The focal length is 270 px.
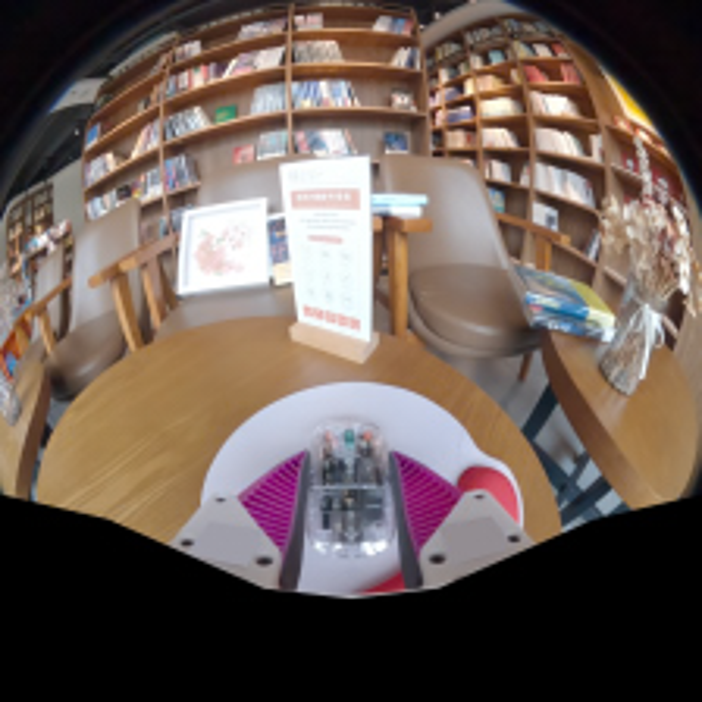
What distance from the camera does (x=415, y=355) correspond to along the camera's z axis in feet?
1.068

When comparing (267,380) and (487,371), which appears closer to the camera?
(267,380)

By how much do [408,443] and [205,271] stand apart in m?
0.788

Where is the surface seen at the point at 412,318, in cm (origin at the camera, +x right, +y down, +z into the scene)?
(16.5, -8.7, 73.0)

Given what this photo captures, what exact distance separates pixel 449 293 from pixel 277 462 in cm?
63.8

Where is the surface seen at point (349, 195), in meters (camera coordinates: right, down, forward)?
(-0.002, -0.144, 0.228)

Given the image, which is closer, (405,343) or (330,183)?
(330,183)

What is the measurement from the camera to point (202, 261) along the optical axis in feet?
2.407

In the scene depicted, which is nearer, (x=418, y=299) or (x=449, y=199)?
(x=418, y=299)

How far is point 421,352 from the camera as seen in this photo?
329 mm

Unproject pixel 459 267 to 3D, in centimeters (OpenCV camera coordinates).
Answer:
(37.6, -28.6, 87.7)

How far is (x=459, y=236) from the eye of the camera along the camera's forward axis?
2.943 feet

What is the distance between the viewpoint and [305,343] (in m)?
0.350

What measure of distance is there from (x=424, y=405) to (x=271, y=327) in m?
0.243

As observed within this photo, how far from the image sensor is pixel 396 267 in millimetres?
651

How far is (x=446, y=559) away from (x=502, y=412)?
0.740 feet

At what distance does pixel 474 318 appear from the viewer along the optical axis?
0.590 m

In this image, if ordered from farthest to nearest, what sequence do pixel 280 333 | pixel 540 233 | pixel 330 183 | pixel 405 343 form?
1. pixel 540 233
2. pixel 280 333
3. pixel 405 343
4. pixel 330 183

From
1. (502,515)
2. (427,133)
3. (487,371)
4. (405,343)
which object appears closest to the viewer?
(502,515)

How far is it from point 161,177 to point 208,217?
1.149 metres

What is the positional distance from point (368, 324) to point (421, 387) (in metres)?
0.090

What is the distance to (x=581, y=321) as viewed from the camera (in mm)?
354

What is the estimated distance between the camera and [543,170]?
135.0 centimetres
